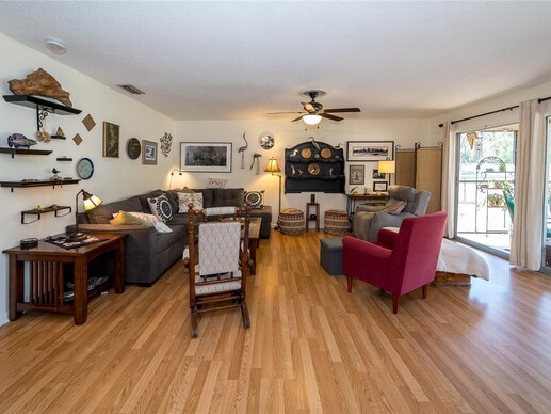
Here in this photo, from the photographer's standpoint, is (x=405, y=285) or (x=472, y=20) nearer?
(x=472, y=20)

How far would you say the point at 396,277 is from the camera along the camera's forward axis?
9.57 ft

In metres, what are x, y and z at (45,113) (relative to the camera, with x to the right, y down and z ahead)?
(-2.32, -0.94, 3.05)

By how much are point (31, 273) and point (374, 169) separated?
6.43 metres

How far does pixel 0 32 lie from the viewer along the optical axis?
2.59m

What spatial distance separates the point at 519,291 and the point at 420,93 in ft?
9.54

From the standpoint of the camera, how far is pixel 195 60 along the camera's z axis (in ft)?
10.8

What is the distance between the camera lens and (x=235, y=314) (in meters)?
2.94

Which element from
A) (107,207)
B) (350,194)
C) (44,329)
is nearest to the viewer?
(44,329)

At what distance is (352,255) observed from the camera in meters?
3.35

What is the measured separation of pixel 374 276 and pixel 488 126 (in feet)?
12.7

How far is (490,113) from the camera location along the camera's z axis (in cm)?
514

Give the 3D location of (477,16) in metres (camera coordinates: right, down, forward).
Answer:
(1.52, -1.43, 2.41)

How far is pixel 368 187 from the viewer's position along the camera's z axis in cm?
719

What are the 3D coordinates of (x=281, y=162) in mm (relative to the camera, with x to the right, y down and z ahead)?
(134, -1009, 7131)

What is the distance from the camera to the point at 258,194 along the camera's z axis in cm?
681

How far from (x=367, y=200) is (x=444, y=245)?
3.27 m

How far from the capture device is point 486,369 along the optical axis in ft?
7.13

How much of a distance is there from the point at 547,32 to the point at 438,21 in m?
1.05

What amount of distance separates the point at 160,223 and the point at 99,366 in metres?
2.03

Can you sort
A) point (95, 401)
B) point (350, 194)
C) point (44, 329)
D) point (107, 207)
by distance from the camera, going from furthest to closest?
point (350, 194), point (107, 207), point (44, 329), point (95, 401)

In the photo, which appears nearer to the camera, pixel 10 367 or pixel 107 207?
pixel 10 367

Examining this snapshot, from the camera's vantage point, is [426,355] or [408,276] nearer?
[426,355]
